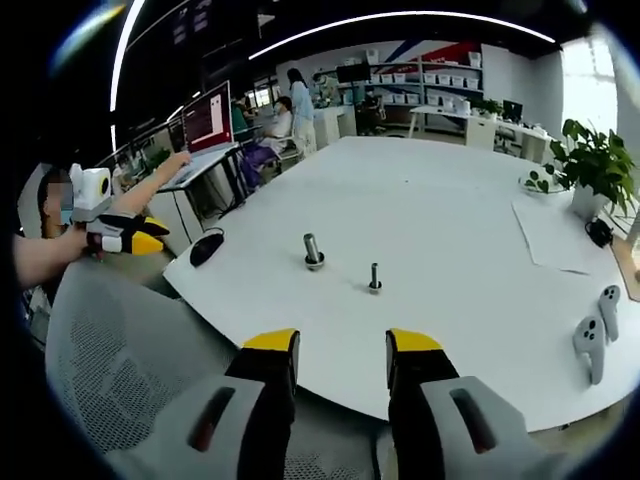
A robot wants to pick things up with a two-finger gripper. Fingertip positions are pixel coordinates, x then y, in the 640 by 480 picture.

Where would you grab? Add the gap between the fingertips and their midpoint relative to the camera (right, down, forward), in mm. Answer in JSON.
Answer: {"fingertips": [[363, 278], [386, 278]], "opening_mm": 36, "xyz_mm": [60, 60, 310]}

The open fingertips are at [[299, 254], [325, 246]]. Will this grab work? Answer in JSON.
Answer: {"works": true}

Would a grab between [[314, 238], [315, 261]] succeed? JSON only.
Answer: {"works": true}

